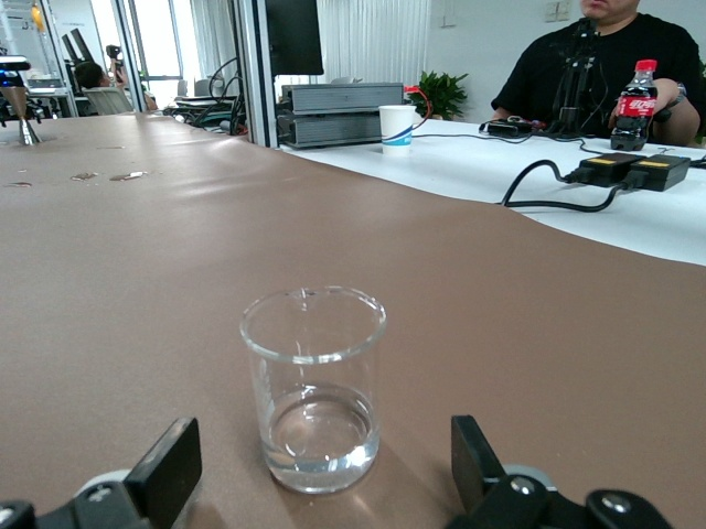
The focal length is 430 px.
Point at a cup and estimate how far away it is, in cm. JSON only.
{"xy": [312, 338], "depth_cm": 18.7}
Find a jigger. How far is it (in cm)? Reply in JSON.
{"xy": [28, 138], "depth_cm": 92.0}
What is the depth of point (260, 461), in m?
0.162
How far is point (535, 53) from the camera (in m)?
1.158
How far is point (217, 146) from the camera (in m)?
0.858
